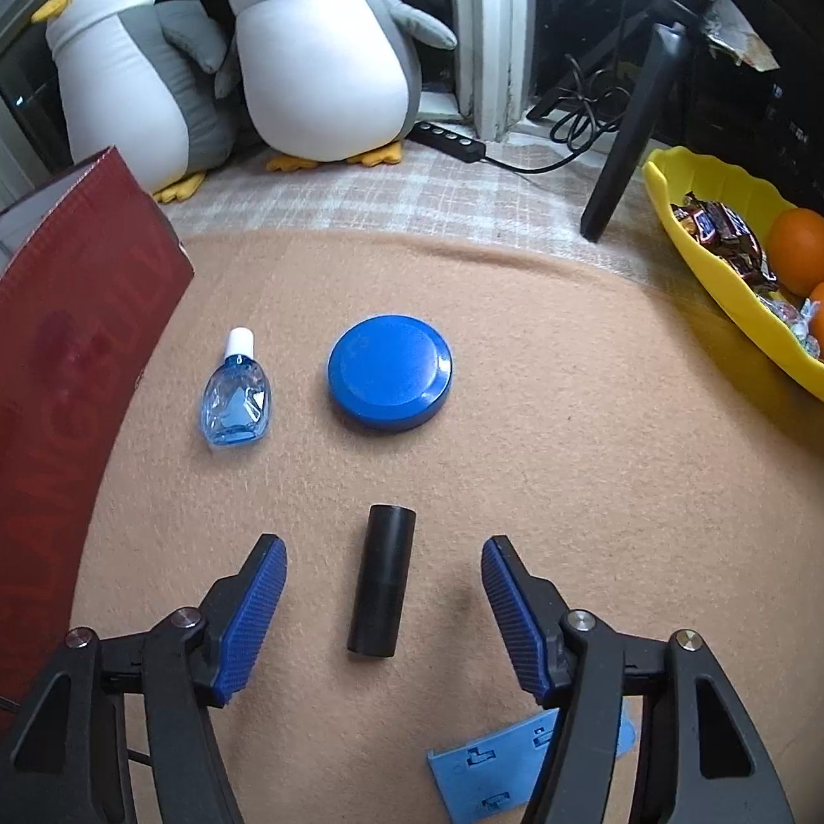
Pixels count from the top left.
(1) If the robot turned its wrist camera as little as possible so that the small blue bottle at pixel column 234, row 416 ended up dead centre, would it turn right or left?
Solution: left
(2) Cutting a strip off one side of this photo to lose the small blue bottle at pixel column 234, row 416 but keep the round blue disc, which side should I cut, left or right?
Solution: left
